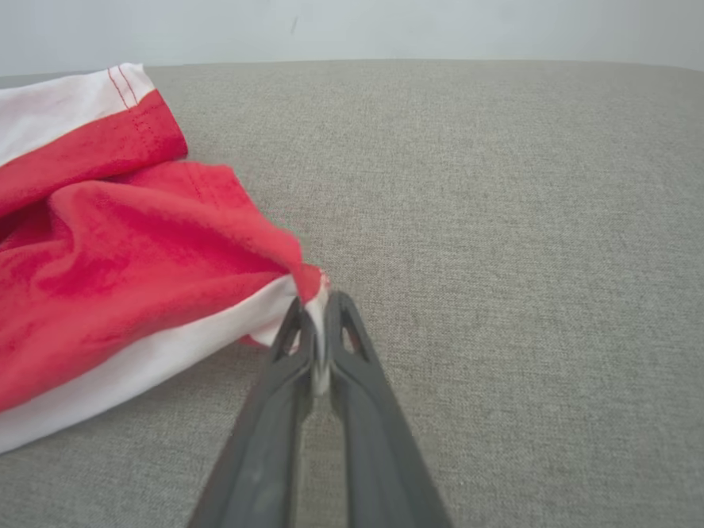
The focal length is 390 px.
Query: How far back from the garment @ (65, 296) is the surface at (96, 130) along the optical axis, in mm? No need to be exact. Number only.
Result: 42
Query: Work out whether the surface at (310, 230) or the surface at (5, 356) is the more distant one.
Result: surface at (310, 230)
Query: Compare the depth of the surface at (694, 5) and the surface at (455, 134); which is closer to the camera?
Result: surface at (455, 134)
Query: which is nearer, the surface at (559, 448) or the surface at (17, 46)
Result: surface at (559, 448)
